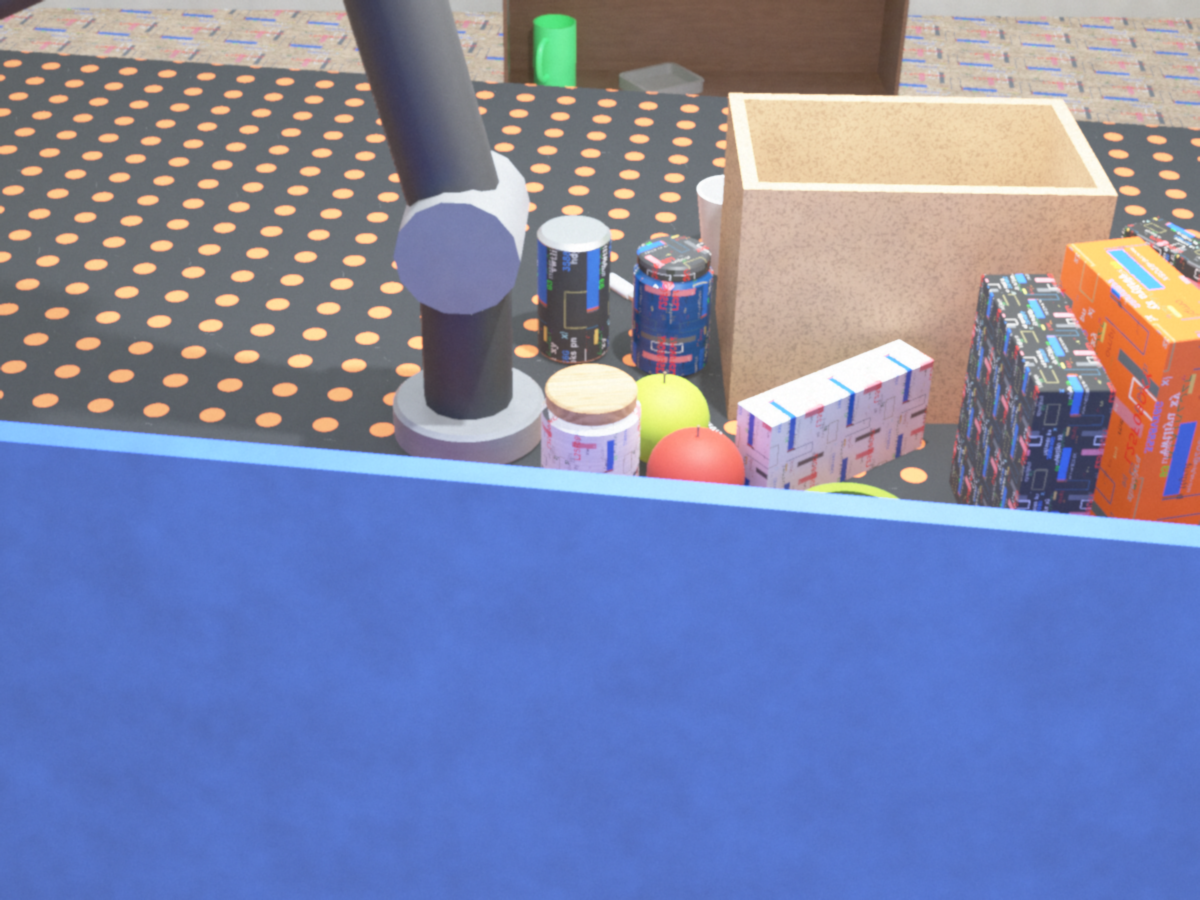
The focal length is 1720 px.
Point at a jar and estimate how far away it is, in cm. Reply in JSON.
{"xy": [591, 421], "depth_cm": 131.5}
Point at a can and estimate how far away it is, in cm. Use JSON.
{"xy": [573, 289], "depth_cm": 152.8}
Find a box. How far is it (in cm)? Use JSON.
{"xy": [1030, 403], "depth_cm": 119.7}
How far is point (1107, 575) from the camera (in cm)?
95.7
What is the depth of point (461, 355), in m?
1.40
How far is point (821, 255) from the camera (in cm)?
141.3
